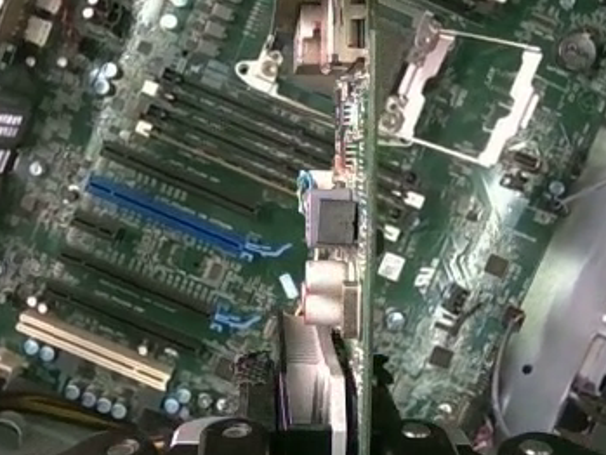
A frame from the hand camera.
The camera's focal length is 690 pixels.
In this image, the depth of the spot at [473, 195] is roughly 37.7 cm.
In this image, the depth of the spot at [537, 30] is roughly 36.8 cm.
In this image, the depth of the spot at [44, 398] is roughly 36.2 cm.
In this image, the depth of the spot at [266, 115] is roughly 36.3 cm.
